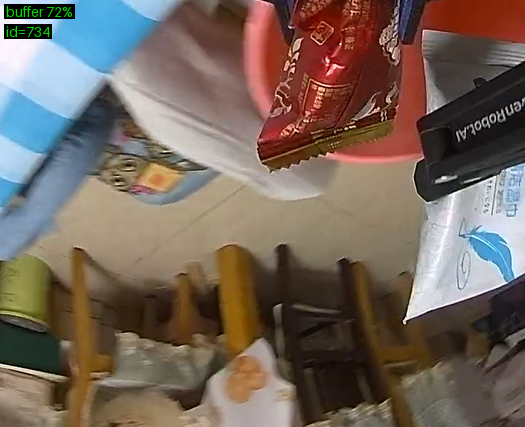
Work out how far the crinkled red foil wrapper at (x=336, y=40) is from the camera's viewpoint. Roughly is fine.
approximately 0.10 m

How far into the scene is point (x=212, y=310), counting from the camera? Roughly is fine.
approximately 1.78 m

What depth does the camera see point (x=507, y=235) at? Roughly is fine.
approximately 0.19 m

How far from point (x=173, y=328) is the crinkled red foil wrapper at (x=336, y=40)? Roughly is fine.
approximately 1.68 m

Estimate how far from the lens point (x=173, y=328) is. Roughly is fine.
approximately 1.66 m

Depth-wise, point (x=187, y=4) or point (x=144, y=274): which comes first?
point (x=187, y=4)

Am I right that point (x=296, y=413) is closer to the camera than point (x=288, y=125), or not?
no

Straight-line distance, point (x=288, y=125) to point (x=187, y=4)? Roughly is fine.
approximately 0.26 m

